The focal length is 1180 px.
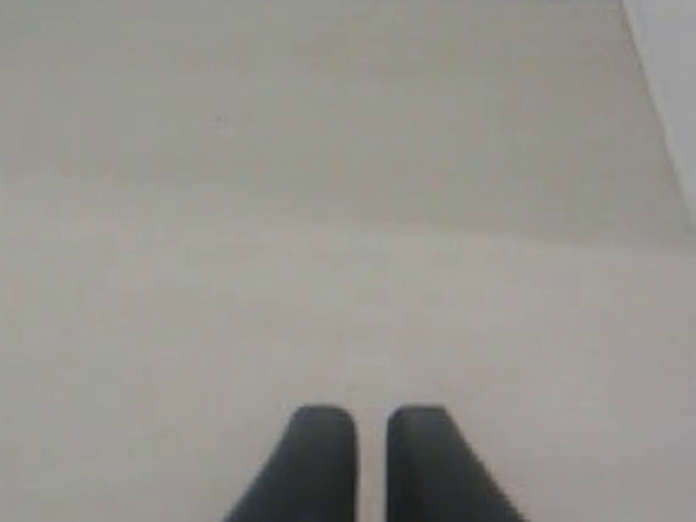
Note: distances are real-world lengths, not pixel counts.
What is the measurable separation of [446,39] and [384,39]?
0.034 m

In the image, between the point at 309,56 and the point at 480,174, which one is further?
the point at 309,56

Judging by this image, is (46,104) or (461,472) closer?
(461,472)

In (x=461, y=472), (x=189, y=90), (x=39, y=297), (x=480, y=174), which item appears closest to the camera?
(x=461, y=472)

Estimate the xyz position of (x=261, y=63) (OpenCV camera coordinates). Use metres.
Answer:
(-0.045, -0.103, 0.612)

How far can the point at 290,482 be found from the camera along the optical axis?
99 millimetres

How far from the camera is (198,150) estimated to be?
0.539 metres

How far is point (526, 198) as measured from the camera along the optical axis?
50.1cm

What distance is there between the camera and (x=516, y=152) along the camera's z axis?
53.4cm

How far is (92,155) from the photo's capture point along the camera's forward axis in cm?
53.9

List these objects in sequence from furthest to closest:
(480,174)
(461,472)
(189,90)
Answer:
(189,90)
(480,174)
(461,472)

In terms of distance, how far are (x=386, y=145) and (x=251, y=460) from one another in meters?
0.205

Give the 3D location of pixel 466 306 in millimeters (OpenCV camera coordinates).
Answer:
(44, 17, 440)

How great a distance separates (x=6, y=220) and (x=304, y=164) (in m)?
0.129

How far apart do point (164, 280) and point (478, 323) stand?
122 millimetres

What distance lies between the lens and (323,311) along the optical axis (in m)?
0.439

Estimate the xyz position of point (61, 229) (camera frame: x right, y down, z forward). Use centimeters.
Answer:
(-11.7, -1.3, 48.8)

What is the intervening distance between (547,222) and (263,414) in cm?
15.8

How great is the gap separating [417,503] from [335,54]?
0.542 meters

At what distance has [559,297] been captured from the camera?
1.458 feet

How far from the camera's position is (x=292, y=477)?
0.329 feet

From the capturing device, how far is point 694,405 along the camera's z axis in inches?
15.49

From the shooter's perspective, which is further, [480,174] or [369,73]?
[369,73]
